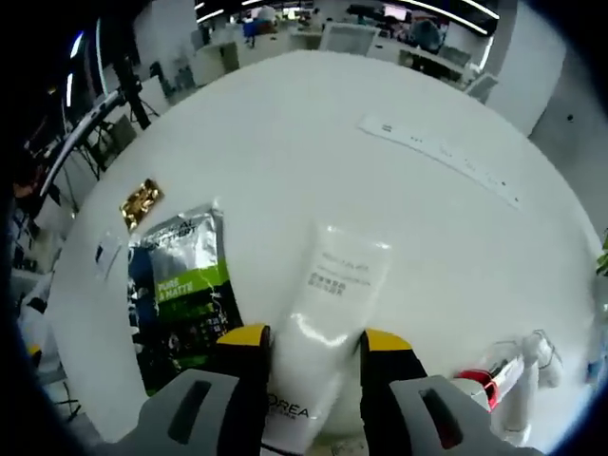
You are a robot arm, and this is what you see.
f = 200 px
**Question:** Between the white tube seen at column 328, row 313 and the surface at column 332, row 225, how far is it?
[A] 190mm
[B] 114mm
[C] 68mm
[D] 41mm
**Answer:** C

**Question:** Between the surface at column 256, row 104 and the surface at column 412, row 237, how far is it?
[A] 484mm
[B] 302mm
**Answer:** B

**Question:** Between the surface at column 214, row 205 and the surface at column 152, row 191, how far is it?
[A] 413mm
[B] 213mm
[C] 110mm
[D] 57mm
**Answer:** C

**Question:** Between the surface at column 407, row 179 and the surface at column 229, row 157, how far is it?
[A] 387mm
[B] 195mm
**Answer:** B

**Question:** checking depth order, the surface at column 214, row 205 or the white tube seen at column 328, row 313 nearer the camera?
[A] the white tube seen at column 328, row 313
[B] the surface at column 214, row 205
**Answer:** A

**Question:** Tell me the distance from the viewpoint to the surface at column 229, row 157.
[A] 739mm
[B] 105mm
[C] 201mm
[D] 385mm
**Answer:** C

